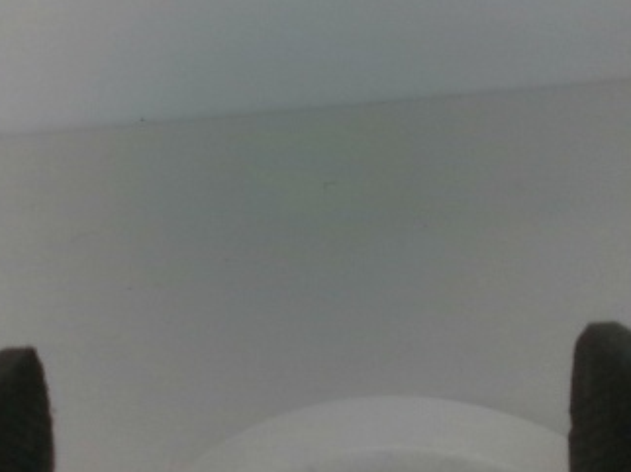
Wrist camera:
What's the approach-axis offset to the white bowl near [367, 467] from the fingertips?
Roughly 17.9 centimeters.

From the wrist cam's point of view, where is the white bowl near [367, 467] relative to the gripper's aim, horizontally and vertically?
That's 2.7 centimeters right and 15.7 centimeters down.

